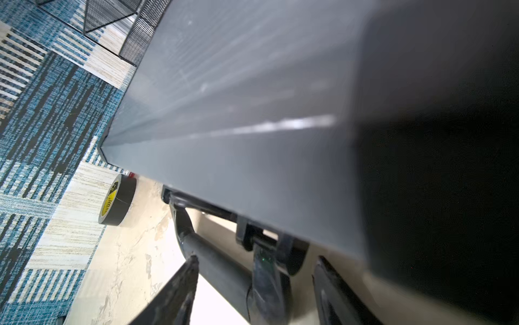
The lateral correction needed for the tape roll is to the left.
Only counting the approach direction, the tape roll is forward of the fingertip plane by 0.241 m.
